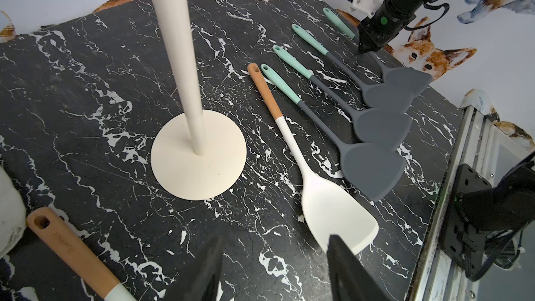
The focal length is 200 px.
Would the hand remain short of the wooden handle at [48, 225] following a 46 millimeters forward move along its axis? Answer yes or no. yes
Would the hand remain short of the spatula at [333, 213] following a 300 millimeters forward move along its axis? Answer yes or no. no
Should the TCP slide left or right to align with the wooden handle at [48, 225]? Hmm, left.
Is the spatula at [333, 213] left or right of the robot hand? Right, no doubt.
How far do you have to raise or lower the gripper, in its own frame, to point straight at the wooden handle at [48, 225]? Move 97 millimeters down.
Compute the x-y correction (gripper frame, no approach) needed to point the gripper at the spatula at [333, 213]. It's 85 millimeters right and 146 millimeters down in the gripper's frame.
